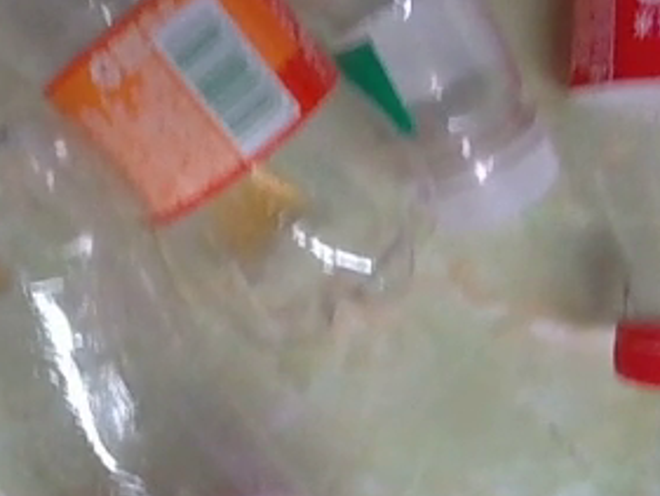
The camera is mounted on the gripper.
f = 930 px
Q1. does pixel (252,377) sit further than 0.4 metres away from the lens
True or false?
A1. false

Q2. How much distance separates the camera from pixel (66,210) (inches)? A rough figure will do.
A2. 8 inches

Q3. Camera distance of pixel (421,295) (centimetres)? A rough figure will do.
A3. 28 centimetres

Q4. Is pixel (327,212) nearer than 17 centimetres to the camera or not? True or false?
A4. false

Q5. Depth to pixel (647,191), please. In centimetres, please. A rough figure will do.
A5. 27 centimetres

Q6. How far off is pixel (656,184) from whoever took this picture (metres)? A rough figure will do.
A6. 0.27 metres

